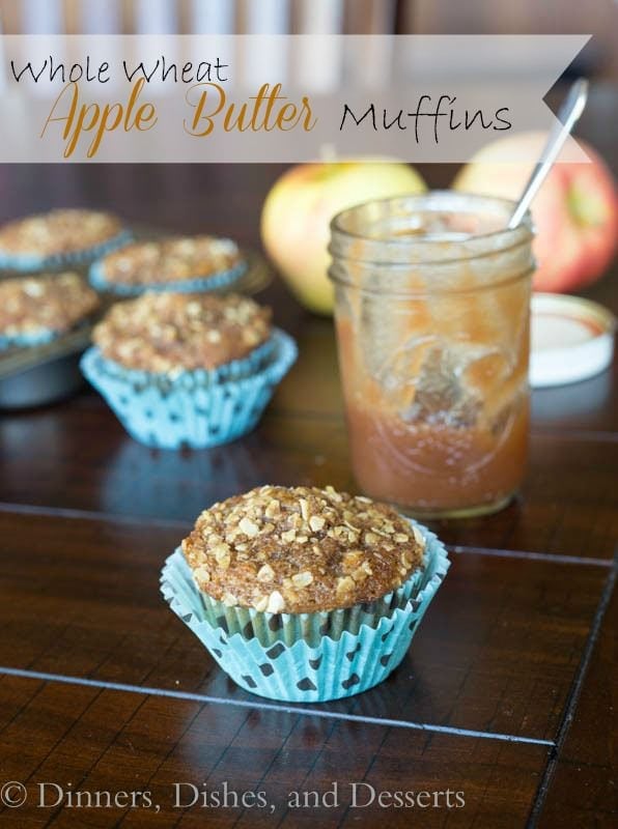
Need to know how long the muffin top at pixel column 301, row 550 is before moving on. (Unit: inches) 2.7 in
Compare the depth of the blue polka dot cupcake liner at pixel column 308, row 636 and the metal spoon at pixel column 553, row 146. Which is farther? The metal spoon
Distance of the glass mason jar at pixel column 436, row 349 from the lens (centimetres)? 60.3 cm
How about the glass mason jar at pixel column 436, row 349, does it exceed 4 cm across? Yes
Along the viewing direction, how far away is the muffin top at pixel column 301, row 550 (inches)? 20.3 in
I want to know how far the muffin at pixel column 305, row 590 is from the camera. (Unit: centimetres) 50.8 cm
